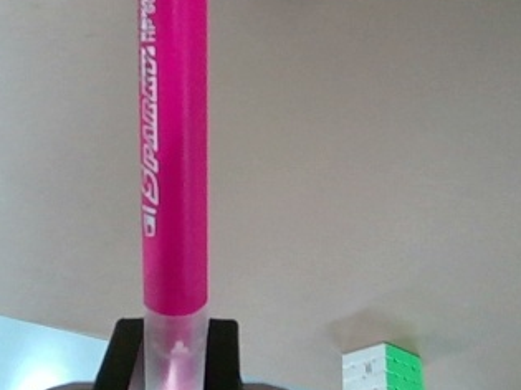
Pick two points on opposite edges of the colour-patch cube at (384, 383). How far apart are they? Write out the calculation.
True size: about 8.6 cm
Edge pixels: (343, 386), (424, 381)
Size in pixels = sqrt((424 - 343)^2 + (386 - 381)^2) = 81 px
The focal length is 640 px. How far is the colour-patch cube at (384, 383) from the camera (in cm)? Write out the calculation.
Depth = focal length * true size / size in pixels = 640 * 8.6 / 81 = 68.0 cm
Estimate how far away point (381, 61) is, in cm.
34.4
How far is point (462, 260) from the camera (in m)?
0.506
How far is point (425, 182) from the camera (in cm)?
42.7
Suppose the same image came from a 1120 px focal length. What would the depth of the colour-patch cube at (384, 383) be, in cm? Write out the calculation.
Depth = focal length * true size / size in pixels = 1120 * 8.6 / 81 = 118.9 cm
